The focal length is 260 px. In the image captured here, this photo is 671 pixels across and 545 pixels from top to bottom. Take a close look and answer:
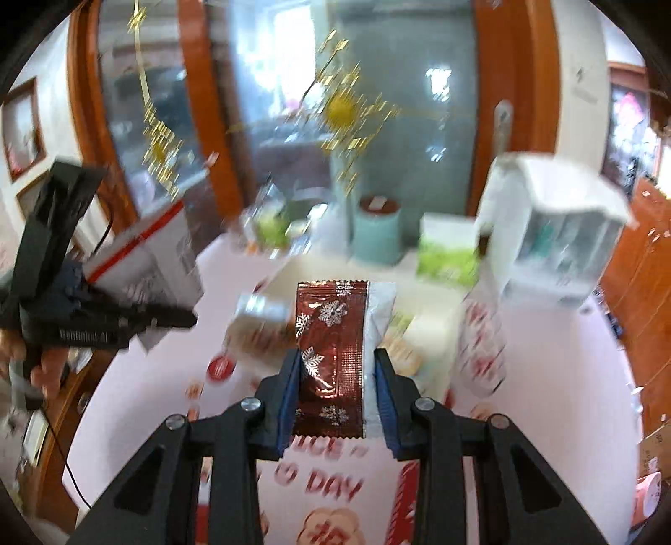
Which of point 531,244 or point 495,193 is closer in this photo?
point 531,244

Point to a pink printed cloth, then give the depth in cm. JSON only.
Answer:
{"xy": [328, 482], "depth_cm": 25.9}

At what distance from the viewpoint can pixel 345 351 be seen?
11.4 cm

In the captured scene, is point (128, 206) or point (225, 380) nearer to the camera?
point (225, 380)

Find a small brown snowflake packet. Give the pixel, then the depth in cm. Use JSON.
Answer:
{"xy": [336, 356], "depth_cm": 11.3}

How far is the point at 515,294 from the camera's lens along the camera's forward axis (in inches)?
15.89

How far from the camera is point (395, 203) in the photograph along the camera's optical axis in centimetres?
49.5

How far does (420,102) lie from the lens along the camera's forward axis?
1.300 feet

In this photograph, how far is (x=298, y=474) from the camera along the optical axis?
0.880 feet

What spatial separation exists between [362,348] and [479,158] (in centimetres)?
52.1

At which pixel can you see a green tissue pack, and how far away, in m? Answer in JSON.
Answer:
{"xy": [447, 256], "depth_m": 0.472}

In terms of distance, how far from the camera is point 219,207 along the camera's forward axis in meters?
0.667

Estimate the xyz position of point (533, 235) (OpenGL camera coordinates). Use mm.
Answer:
(336, 90, -336)

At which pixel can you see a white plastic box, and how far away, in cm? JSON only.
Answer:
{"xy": [554, 235], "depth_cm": 31.7}

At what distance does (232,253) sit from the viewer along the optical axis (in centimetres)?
66.1

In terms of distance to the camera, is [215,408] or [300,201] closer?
[215,408]

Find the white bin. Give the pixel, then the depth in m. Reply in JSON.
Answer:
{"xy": [432, 331], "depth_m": 0.415}

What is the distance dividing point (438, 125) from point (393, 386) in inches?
20.96

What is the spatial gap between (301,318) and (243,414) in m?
0.059

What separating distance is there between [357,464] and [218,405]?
230mm

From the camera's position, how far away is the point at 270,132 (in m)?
0.512

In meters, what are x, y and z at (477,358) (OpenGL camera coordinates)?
(0.233, -0.116, -0.367)
